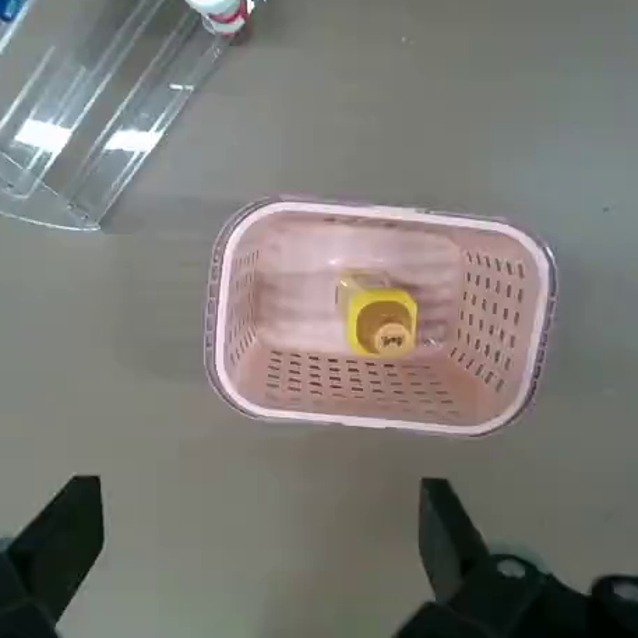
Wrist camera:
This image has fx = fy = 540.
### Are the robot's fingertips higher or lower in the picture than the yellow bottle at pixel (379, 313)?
lower

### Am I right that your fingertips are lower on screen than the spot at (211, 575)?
no

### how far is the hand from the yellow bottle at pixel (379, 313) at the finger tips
about 31.1 cm

